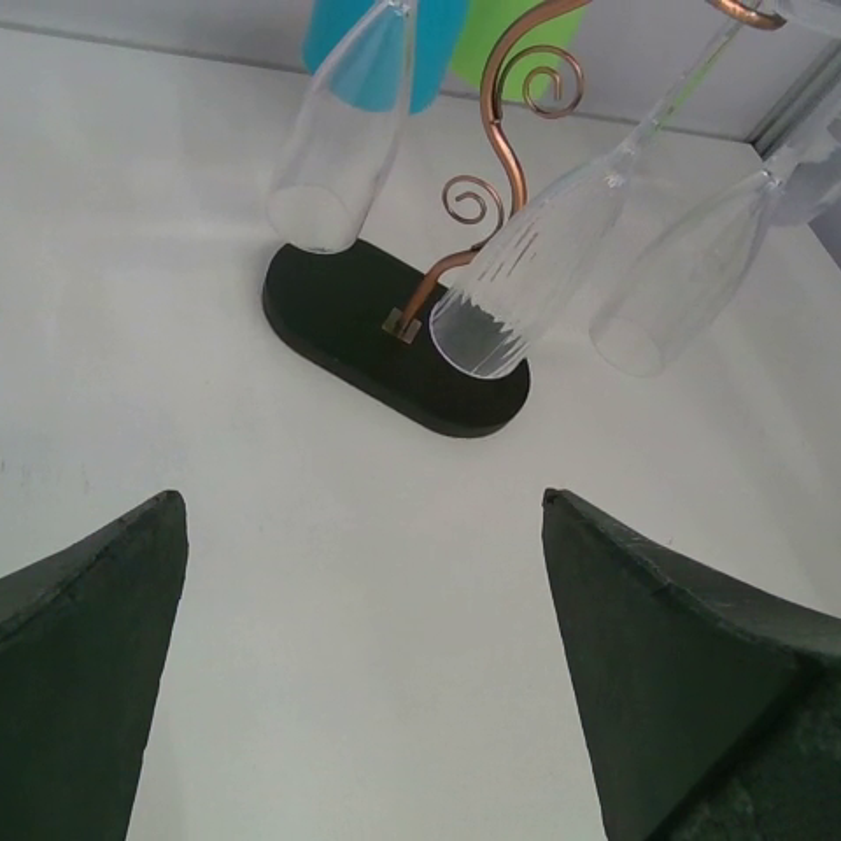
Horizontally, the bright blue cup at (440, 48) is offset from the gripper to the right.
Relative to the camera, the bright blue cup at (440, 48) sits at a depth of 37.1 cm.
